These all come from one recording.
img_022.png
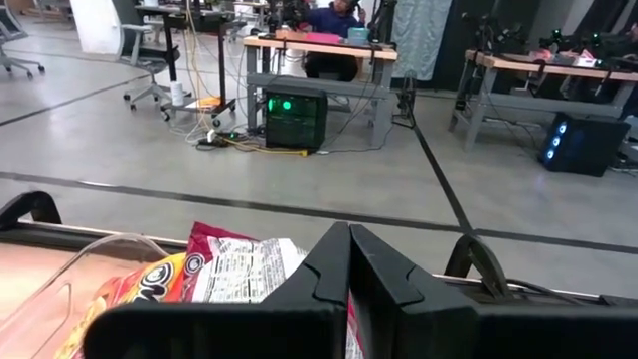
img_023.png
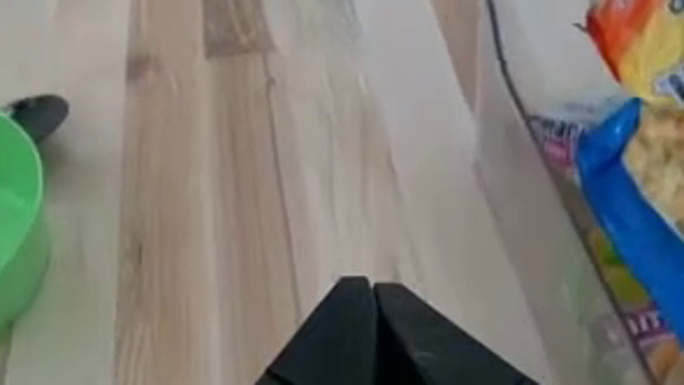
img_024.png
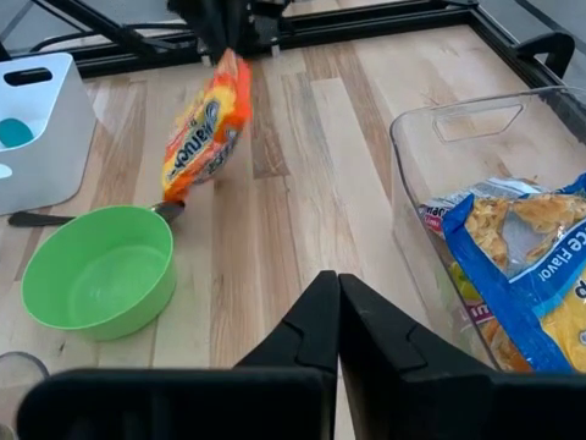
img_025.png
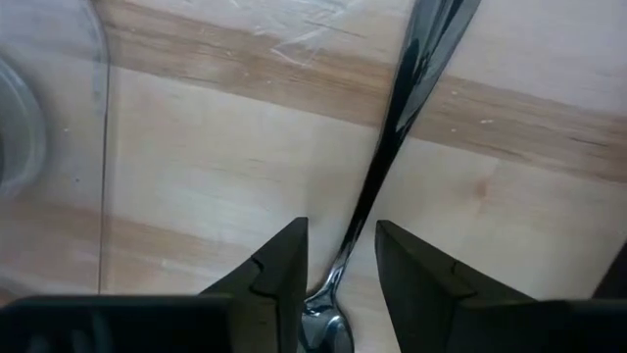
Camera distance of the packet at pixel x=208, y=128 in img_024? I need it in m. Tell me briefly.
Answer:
Looks like 0.34 meters.
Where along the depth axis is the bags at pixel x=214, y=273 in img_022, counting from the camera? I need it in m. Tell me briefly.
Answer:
0.20 meters.
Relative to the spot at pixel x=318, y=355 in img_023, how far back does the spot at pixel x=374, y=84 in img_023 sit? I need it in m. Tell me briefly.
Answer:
Something like 0.32 meters.
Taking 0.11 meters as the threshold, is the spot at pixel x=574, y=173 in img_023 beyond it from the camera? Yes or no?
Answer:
Yes.
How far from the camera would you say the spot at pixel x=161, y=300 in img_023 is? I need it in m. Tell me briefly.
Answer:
0.32 meters or so.
